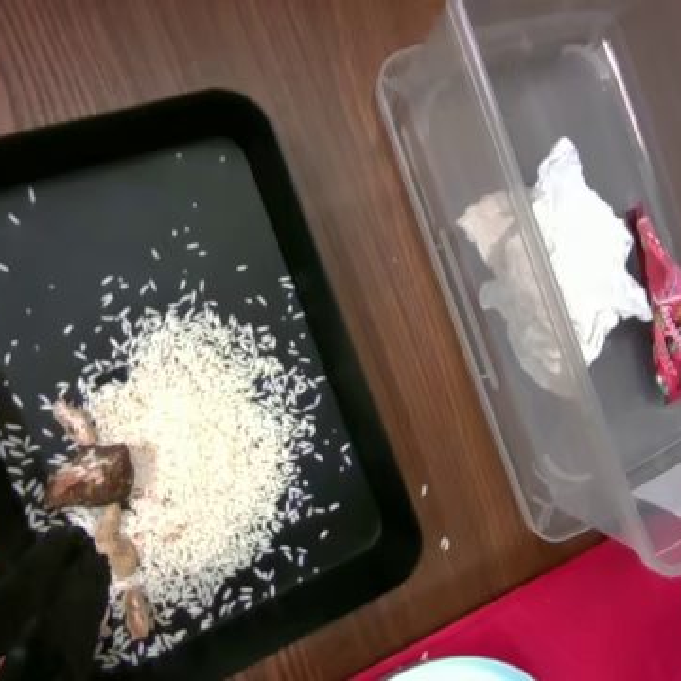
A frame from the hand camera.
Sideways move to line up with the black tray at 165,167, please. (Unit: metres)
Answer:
0.127 metres to the left.
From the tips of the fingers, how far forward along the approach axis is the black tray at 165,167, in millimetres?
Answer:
267 millimetres.
